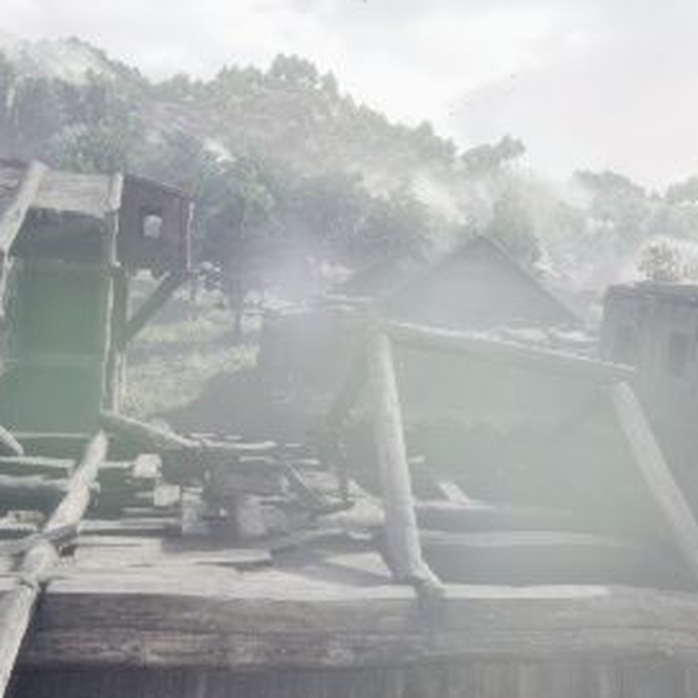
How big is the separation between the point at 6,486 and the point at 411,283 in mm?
17434

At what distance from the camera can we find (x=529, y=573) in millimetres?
13504

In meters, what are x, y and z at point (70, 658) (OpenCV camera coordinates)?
(-2.98, 3.31, 9.95)

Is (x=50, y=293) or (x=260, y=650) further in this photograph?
(x=50, y=293)

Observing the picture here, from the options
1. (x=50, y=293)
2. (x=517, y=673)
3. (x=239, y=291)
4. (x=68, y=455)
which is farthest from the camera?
(x=239, y=291)

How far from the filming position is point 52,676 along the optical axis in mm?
10045

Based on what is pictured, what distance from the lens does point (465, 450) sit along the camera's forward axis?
64.1ft

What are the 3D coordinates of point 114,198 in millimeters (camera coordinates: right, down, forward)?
(-7071, -4733, 25657)

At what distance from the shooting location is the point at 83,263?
25168 millimetres

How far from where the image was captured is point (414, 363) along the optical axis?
1157 inches

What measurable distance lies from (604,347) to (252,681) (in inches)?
538

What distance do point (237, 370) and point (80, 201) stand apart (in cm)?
1657

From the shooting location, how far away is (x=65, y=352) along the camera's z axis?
84.2ft

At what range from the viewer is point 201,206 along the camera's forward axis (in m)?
61.3

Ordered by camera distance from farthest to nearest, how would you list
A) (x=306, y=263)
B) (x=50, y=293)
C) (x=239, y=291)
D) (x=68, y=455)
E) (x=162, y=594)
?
(x=306, y=263) → (x=239, y=291) → (x=50, y=293) → (x=68, y=455) → (x=162, y=594)

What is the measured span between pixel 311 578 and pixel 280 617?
1.06 m

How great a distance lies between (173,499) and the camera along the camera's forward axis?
13700 millimetres

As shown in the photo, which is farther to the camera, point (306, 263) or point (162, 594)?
point (306, 263)

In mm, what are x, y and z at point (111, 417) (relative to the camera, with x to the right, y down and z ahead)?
(-5140, 1376, 19237)

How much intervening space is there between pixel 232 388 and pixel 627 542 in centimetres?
2576

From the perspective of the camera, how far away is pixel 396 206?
5658cm

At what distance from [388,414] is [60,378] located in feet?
55.8
